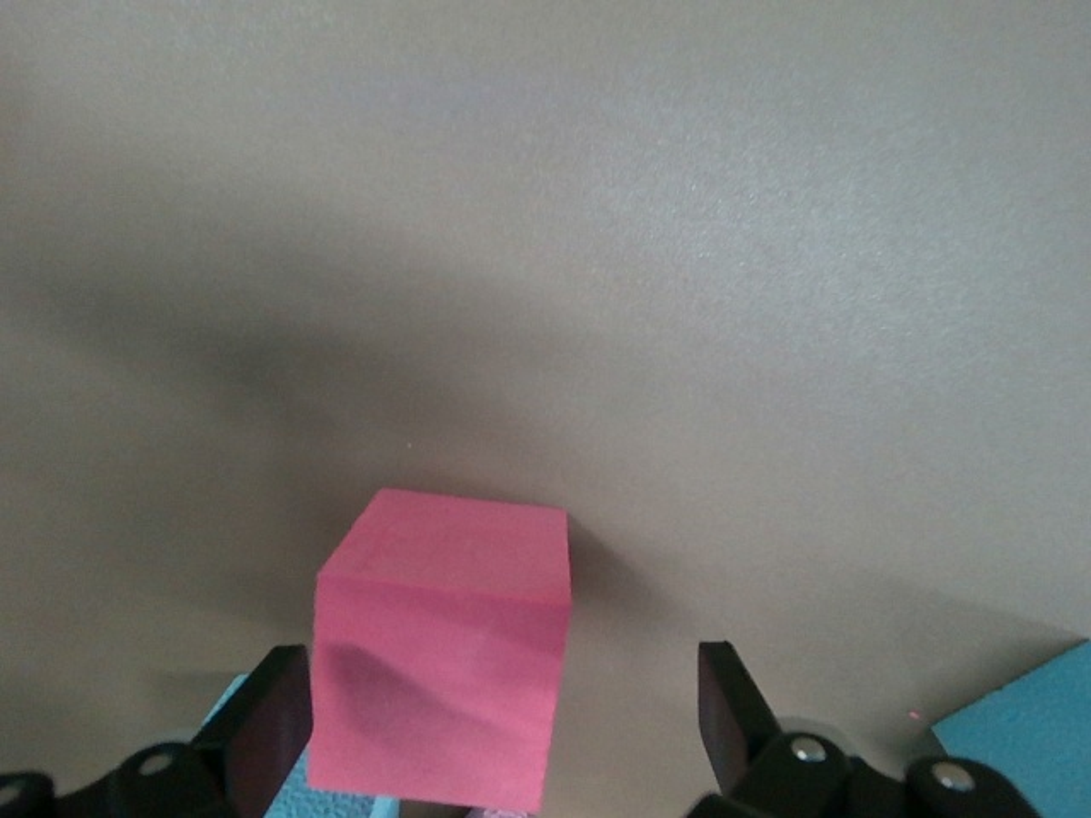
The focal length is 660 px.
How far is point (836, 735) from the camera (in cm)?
21.8
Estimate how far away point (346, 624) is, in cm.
14.8
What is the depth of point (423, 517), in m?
0.185
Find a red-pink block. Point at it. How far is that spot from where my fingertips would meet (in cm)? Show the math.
Where the fingertips would meet: at (506, 651), depth ≈ 16.4 cm
Red-pink block: at (445, 592), depth ≈ 14.7 cm
Forward = object depth - fingertip depth = 14.7 - 16.4 = -1.7 cm
Right of the fingertips ≈ -1.2 cm
Down from the fingertips ≈ -2.0 cm
Total distance = sqrt(forward^2 + right^2 + down^2) = sqrt((-1.7)^2 + (-1.2)^2 + (-2.0)^2) = 2.9 cm
